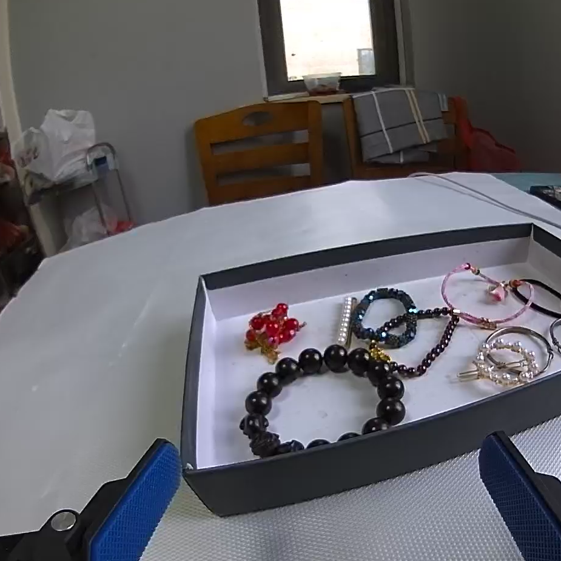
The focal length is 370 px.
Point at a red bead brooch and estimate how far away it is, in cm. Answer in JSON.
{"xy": [272, 330], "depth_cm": 23.3}
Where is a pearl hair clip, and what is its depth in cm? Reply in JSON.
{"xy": [504, 363], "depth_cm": 21.1}
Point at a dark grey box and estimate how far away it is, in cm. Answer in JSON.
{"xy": [332, 481], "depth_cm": 15.0}
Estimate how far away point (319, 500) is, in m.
0.16
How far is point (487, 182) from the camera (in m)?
0.55
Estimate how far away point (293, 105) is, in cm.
101.0
